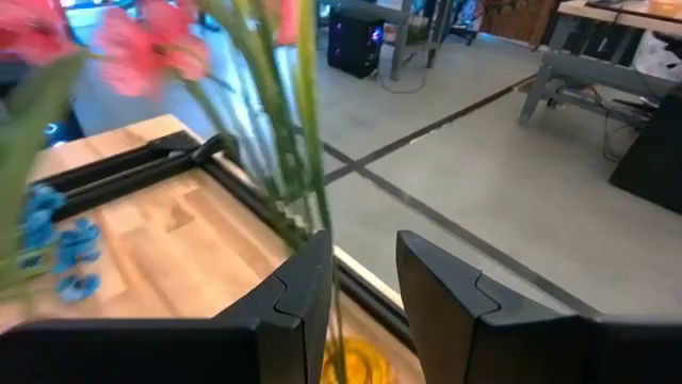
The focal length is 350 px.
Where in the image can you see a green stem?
(339, 336)

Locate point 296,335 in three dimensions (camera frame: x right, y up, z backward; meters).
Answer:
(-0.007, -0.023, -0.055)

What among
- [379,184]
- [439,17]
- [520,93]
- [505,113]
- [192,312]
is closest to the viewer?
[192,312]

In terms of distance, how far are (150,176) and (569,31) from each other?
2.699m

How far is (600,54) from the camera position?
2369mm

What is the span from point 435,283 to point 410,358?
0.908ft

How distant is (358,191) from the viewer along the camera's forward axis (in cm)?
186.8

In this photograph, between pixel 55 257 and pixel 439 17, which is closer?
pixel 55 257

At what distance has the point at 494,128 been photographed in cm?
253.9

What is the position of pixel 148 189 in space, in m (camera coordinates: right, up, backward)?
(-0.261, -0.002, -0.471)

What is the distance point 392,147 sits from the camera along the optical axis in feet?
7.342

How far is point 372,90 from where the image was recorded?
115.55 inches

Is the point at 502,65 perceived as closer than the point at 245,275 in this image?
No

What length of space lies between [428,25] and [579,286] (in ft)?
9.073

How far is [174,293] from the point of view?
1.143 feet

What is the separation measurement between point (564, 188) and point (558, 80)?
0.985m

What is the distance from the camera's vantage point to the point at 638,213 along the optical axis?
186.0 centimetres

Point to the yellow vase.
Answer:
(357, 362)

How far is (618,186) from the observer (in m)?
2.035
